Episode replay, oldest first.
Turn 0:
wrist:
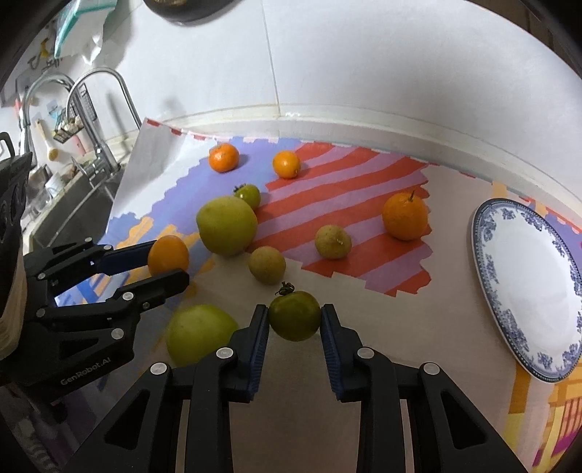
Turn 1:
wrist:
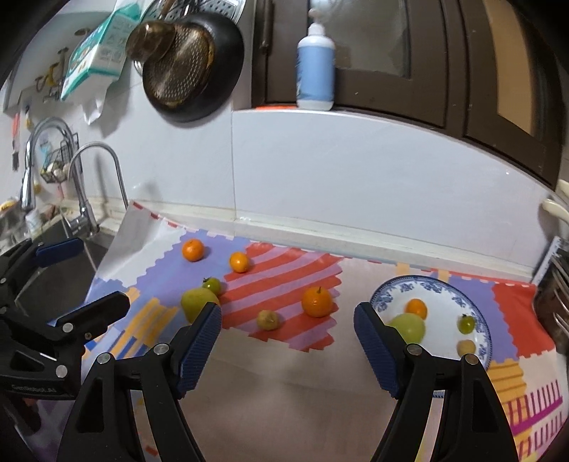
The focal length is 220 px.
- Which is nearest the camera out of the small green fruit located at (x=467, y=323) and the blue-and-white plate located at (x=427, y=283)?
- the small green fruit
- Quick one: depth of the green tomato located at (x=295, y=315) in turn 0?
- 10.2 centimetres
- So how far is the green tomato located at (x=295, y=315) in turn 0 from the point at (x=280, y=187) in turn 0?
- 17.0 centimetres
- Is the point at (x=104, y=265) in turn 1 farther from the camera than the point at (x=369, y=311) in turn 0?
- yep
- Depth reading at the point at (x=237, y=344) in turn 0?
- 8.1 centimetres
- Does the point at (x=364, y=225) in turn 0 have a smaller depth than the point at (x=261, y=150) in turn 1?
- yep
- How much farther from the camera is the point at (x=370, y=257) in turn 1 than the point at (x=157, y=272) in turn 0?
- 22.7 centimetres
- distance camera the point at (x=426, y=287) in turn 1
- 30.9 centimetres
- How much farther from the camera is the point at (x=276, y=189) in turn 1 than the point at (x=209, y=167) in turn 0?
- 6.7 centimetres
